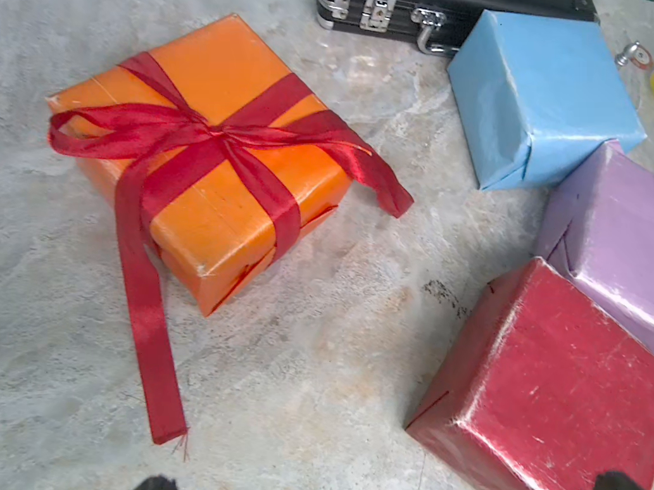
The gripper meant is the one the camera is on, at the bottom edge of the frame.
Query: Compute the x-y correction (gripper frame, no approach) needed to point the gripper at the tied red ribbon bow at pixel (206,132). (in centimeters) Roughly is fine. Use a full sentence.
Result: Aligning the claw with the tied red ribbon bow at pixel (206,132) in gripper coordinates takes 10 cm left and 3 cm up.
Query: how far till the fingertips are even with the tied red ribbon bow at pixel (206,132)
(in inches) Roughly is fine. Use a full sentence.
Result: Ignoring sideways offset, the tied red ribbon bow at pixel (206,132) is ahead of the fingertips along the gripper's axis by 7 in.
